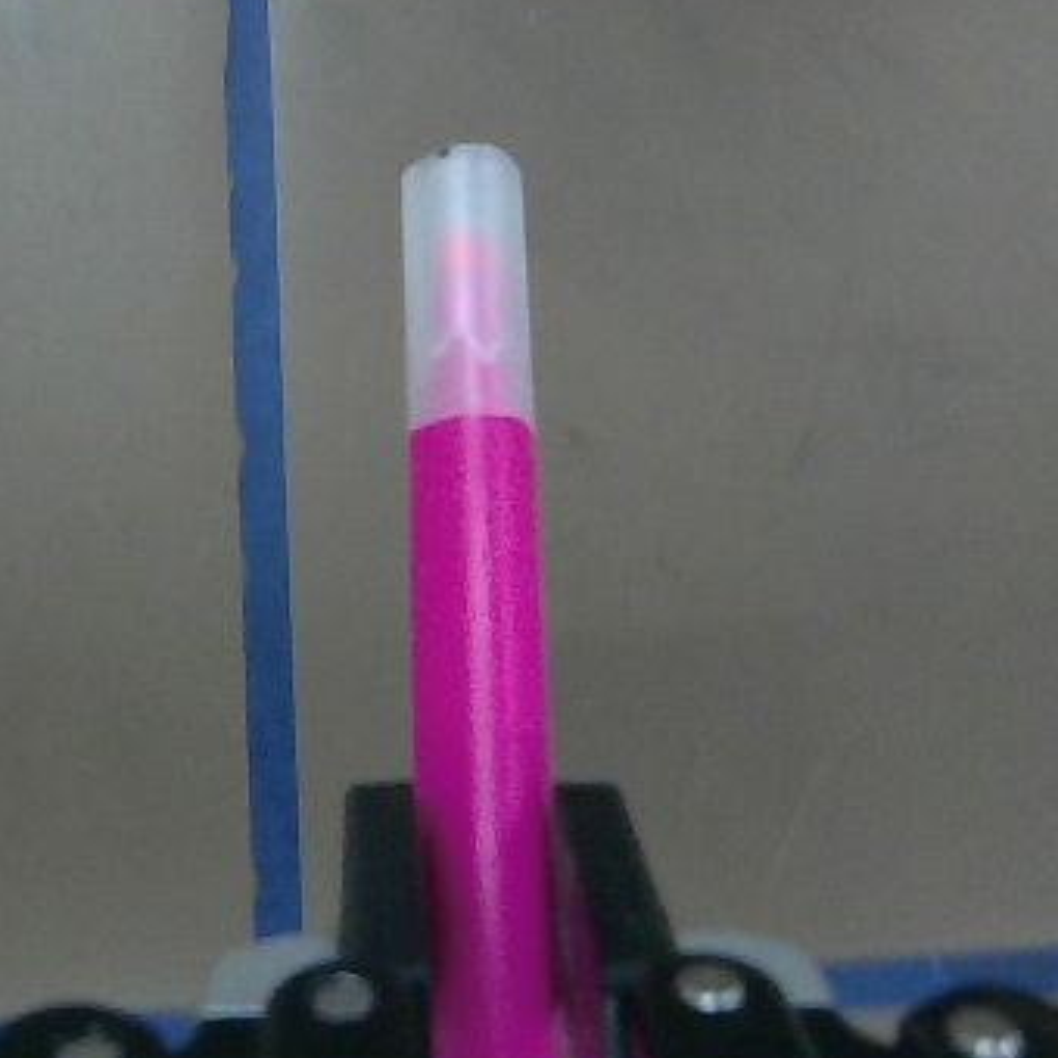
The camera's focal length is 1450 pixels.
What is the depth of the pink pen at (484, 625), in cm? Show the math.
Physical size ≈ 1.4 cm
Endpoints: (416, 628), (540, 624)
Size in the image = sqrt((540 - 416)^2 + (628 - 624)^2) = 124 px
Distance from the camera = focal length * physical size / size in the image = 1450 * 1.4 / 124 = 16.4 cm
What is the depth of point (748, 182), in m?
0.311
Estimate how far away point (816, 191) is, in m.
0.312
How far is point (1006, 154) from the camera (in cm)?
31.4
